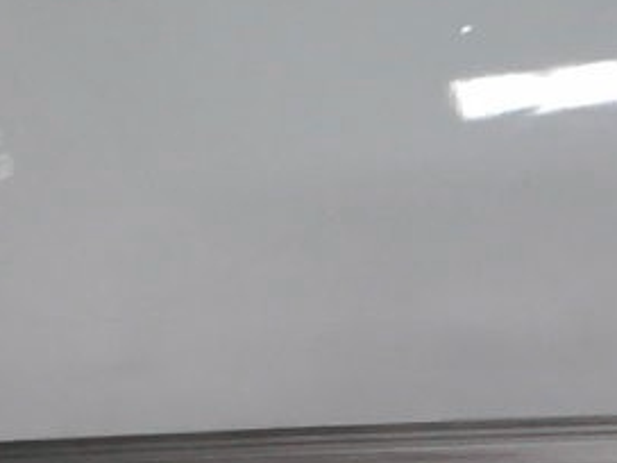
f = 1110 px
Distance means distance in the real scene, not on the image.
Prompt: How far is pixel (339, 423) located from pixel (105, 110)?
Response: Around 13.4 centimetres.

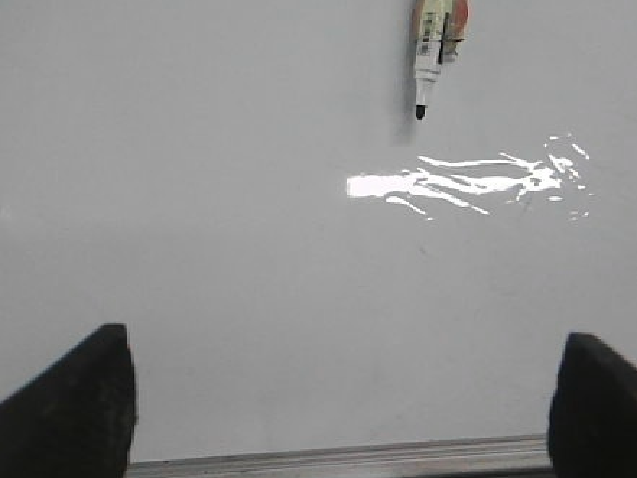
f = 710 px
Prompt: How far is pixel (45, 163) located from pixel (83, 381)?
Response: Around 32.0 centimetres.

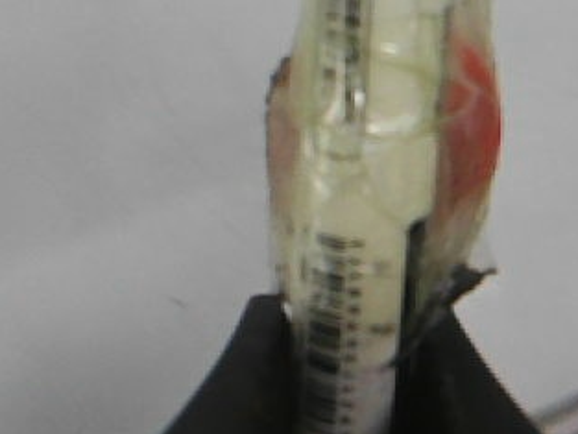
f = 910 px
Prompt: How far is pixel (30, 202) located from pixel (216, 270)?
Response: Around 5.2 centimetres.

